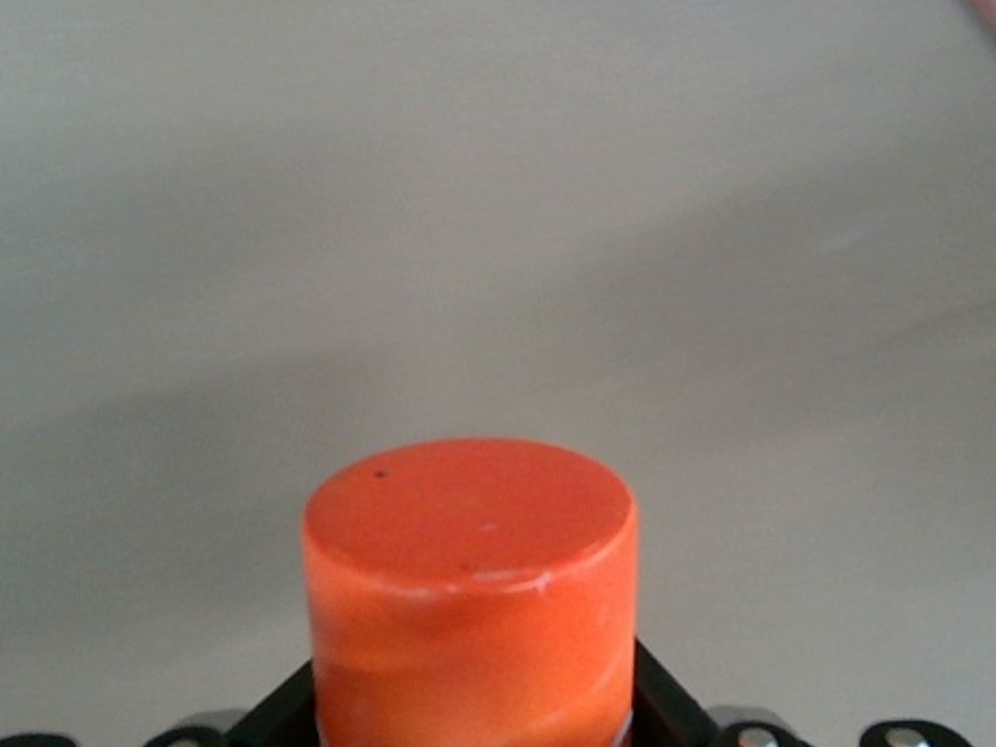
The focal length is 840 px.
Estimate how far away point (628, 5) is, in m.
0.232
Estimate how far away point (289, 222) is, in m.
0.236
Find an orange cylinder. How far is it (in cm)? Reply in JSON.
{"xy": [471, 563], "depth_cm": 9.9}
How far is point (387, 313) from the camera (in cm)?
25.0
